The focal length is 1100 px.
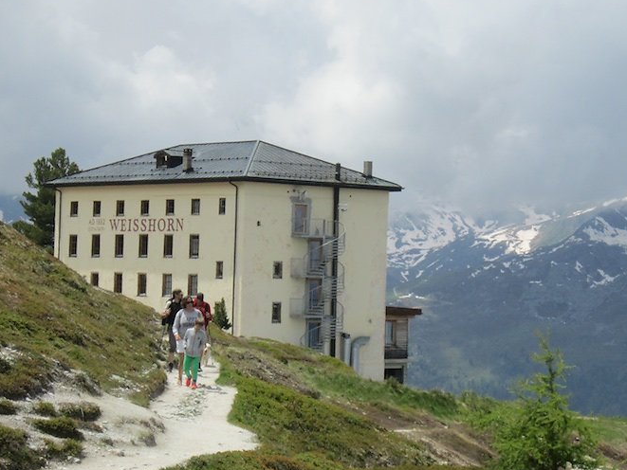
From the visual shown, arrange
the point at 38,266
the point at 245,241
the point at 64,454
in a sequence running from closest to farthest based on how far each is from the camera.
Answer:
the point at 64,454
the point at 38,266
the point at 245,241

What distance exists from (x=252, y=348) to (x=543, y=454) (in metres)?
27.5

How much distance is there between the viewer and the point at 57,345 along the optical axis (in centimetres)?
3262

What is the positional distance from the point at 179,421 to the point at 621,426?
53538 mm

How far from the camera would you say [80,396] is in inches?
1064

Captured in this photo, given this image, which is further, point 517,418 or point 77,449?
point 517,418

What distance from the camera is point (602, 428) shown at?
238 feet

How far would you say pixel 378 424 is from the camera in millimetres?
40585

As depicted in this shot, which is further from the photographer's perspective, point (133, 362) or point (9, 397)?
point (133, 362)

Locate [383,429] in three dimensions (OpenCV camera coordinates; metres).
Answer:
(2.47, 6.86, 38.28)

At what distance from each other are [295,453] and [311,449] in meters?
1.78

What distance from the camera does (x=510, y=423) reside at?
34.4 meters

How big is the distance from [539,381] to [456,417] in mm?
21390

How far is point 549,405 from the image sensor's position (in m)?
33.6

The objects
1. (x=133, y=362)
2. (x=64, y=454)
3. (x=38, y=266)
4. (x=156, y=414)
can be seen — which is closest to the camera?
(x=64, y=454)

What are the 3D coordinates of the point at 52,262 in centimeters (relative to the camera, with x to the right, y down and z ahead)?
(-1090, 114, 4619)

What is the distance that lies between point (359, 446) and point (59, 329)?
10.1m

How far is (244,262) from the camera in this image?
3152 inches

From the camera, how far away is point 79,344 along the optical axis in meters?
34.4

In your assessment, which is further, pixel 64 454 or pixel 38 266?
pixel 38 266

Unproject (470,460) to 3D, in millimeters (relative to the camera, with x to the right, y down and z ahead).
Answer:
(5836, 8438, 40459)

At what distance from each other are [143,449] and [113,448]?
1.00m

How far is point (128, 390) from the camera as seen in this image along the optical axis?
31517mm
